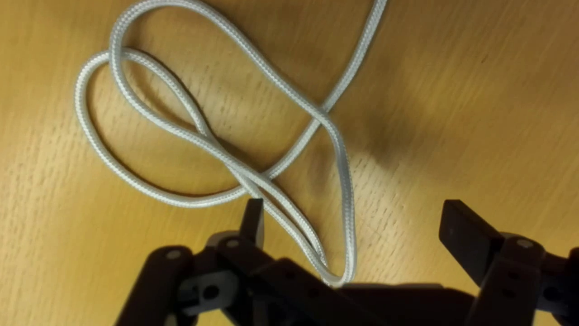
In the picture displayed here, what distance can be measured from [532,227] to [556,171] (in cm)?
4.0

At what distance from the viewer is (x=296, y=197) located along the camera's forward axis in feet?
0.70

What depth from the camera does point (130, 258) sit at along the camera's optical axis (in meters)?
0.22

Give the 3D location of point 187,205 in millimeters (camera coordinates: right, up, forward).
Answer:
(-65, -26, 209)

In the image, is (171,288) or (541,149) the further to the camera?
(541,149)

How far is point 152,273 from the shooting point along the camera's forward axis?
98 millimetres

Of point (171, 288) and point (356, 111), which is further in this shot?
point (356, 111)

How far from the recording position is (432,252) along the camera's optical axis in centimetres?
22.5

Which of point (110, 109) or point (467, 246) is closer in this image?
point (467, 246)

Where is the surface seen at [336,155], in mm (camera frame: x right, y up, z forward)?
(27, 5, 196)

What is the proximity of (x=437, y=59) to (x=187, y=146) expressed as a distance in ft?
0.51

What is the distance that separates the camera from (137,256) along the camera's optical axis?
0.734 ft

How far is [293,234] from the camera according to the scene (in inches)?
8.47

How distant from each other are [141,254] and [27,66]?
13.0cm

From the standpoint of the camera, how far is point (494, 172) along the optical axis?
0.686ft

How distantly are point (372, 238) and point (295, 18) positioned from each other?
145 millimetres

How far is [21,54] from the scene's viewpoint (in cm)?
18.6
